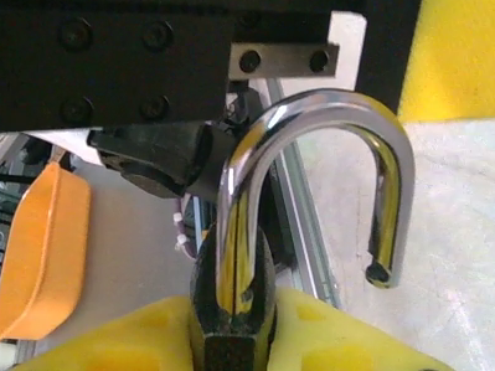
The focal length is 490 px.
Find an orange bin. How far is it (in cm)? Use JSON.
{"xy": [41, 283], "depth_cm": 59.5}
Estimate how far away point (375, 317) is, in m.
0.298
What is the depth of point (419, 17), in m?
0.095
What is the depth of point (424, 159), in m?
0.314
